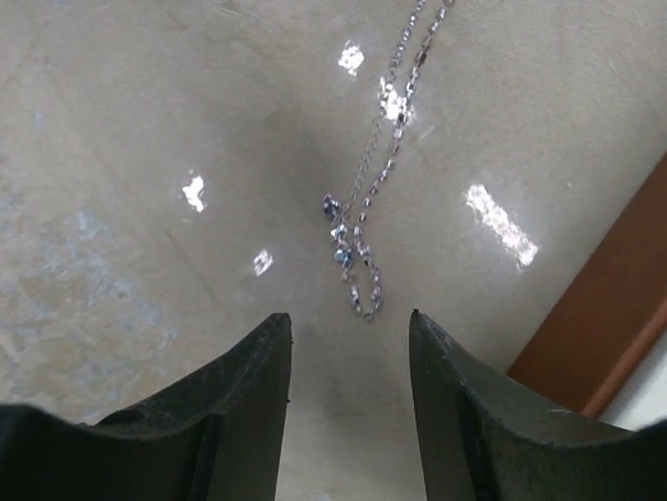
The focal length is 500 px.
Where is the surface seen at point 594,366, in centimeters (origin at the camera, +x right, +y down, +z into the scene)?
(6.5, 2.9, 12.1)

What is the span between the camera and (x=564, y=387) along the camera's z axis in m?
0.13

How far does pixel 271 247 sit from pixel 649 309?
11.8 centimetres

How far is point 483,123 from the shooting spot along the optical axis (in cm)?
16.9

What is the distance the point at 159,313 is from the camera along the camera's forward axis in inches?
7.38

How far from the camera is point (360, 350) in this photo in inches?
7.04

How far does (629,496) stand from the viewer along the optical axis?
0.04 metres

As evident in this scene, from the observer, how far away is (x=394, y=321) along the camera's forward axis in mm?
177

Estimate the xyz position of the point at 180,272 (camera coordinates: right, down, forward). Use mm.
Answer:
(-56, 8, 185)

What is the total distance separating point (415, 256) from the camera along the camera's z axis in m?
0.17

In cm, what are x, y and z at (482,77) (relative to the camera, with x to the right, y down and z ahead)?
(5.0, -5.8, 16.8)

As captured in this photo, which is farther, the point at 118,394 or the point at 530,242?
the point at 118,394

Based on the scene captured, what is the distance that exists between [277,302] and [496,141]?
9.4 cm

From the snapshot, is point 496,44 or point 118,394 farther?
point 118,394

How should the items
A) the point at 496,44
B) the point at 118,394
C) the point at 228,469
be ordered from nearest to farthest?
the point at 228,469 → the point at 496,44 → the point at 118,394

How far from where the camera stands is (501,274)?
17.1 cm

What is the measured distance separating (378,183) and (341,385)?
7.3 centimetres

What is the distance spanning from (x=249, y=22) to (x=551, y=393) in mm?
154

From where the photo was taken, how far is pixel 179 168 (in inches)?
7.21

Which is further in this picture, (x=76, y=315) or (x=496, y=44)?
(x=76, y=315)

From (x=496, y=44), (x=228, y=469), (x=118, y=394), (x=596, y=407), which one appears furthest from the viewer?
(x=118, y=394)

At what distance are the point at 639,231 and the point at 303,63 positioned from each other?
121 millimetres

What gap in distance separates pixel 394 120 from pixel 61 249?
0.431ft
